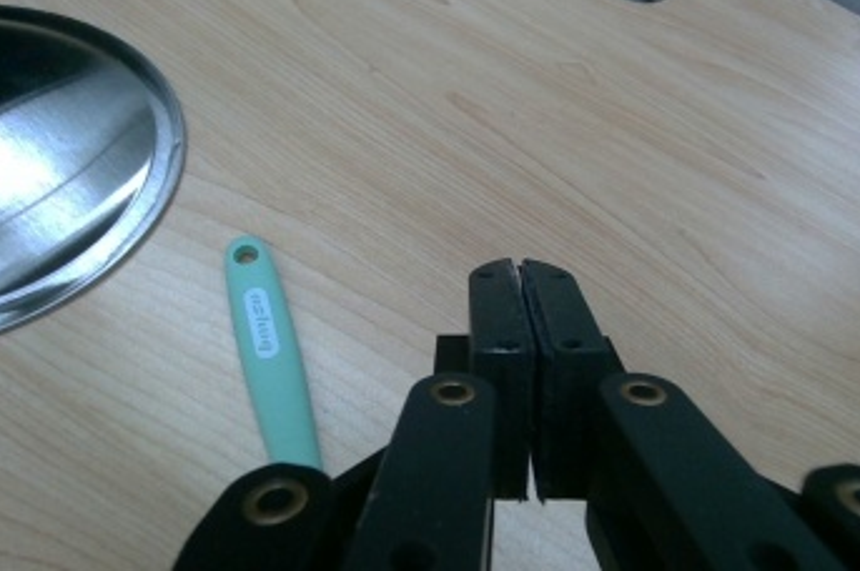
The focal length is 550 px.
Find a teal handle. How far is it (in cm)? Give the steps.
Location: (267, 339)
Edges: (244, 362), (300, 348)
Size in the image = sqrt((300 - 244)^2 + (362 - 348)^2) = 58 px
Real size ≈ 1.7 cm
Depth = focal length * real size / size in the image = 550 * 1.7 / 58 = 16.1 cm
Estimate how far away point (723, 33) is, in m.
0.31
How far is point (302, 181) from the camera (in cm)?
20.9
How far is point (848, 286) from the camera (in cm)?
23.5
